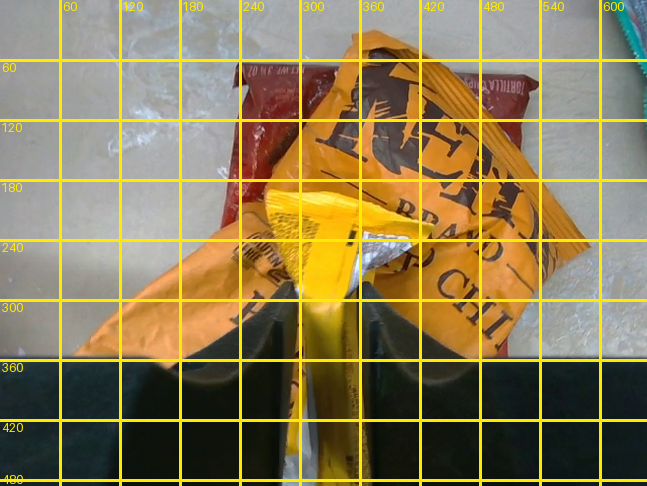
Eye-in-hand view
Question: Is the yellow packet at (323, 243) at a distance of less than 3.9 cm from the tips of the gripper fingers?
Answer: Yep

